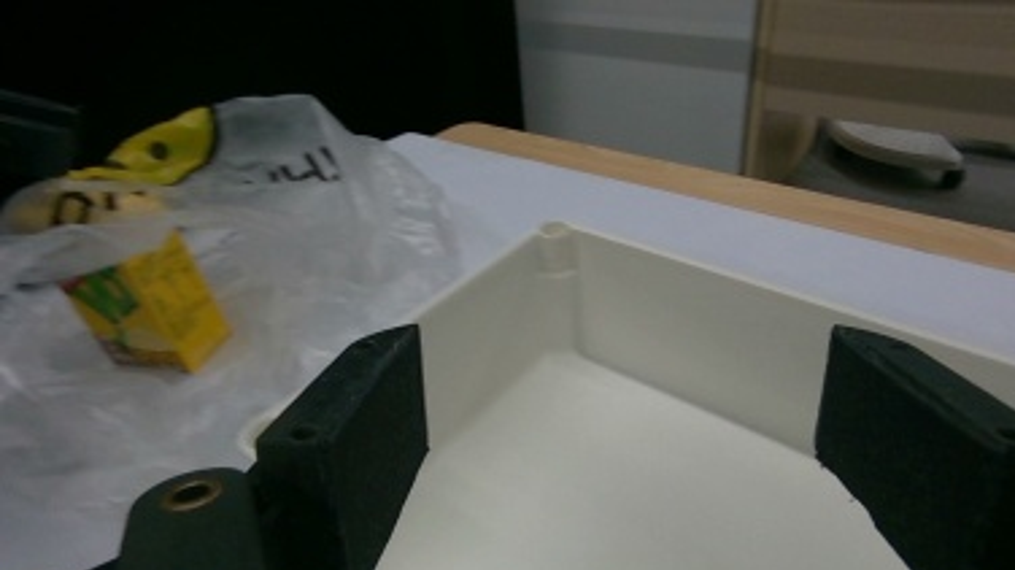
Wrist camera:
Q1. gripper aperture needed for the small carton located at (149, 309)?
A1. 7.1 centimeters.

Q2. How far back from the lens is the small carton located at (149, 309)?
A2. 34.2 centimeters.

